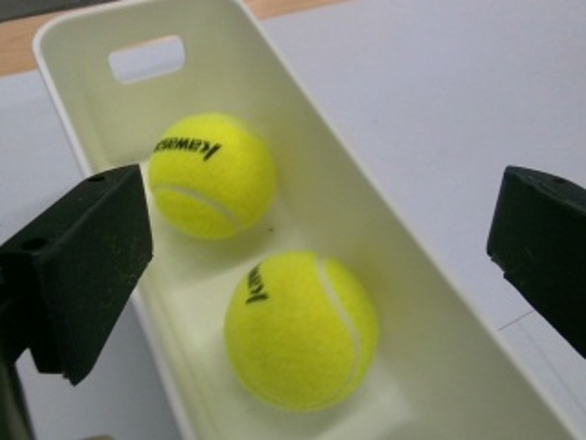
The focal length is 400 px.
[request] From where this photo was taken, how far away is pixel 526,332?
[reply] 220 millimeters
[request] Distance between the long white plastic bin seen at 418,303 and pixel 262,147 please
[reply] 112 millimeters
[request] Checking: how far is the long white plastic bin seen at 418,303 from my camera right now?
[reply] 155 millimeters
